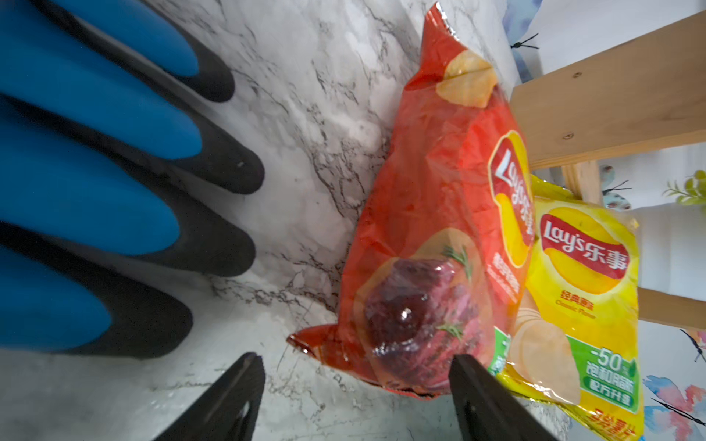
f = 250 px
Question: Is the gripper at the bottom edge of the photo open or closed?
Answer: The gripper is open, with its two dark fingers apart.

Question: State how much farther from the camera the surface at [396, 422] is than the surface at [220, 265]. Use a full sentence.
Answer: The distance from the camera to the surface at [396, 422] exceeds that to the surface at [220, 265] by 9.3 cm.

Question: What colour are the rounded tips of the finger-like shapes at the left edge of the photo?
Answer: The rounded tips are black.

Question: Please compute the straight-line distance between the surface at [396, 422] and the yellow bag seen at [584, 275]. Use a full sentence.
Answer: The real-world distance between the surface at [396, 422] and the yellow bag seen at [584, 275] is approximately 18.1 cm.

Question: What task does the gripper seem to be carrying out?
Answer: Picking up snack bags

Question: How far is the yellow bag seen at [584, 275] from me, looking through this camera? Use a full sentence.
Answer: The yellow bag seen at [584, 275] sits 19.4 cm from the camera.

